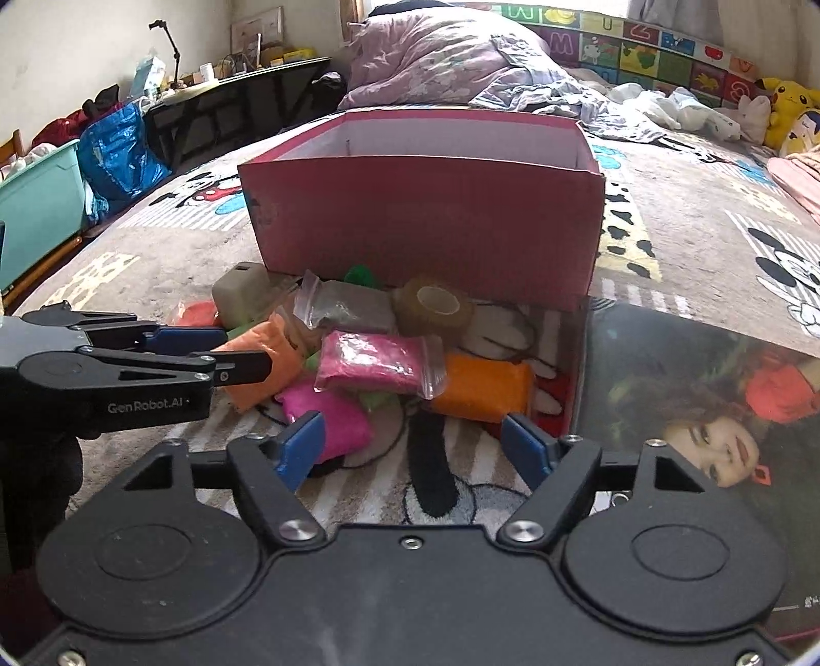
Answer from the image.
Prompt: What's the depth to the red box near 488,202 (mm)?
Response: Approximately 228 millimeters.

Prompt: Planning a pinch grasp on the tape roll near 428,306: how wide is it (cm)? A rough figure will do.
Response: 5 centimeters, roughly.

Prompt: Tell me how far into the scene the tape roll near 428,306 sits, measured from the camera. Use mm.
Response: About 236 millimeters.

